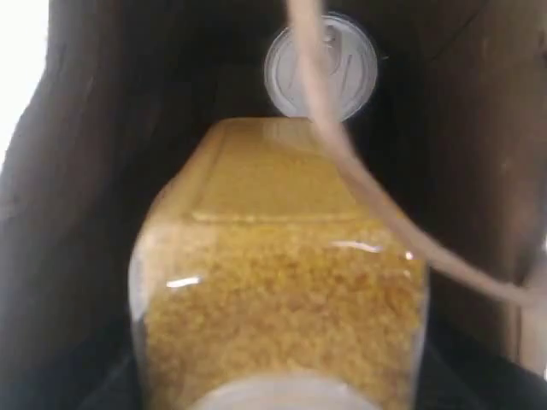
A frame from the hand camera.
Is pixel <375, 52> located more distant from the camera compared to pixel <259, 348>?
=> yes
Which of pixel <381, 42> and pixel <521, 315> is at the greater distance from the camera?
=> pixel <381, 42>
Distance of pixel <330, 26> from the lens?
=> 25.5 cm
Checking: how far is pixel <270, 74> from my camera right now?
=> 25.3 cm
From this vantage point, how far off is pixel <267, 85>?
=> 25.4 cm
